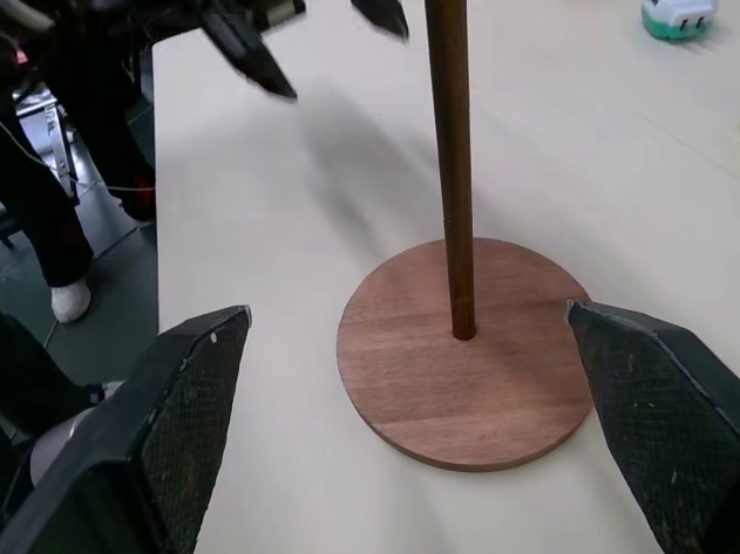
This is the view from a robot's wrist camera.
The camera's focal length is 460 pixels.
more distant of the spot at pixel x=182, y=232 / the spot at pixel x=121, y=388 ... The spot at pixel x=182, y=232
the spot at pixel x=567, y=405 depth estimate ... 22.0 cm
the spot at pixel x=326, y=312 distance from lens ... 28.7 cm
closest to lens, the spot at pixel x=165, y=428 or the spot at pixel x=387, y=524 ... The spot at pixel x=165, y=428
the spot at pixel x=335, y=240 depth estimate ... 32.5 cm
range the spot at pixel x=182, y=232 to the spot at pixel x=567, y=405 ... 29.2 cm
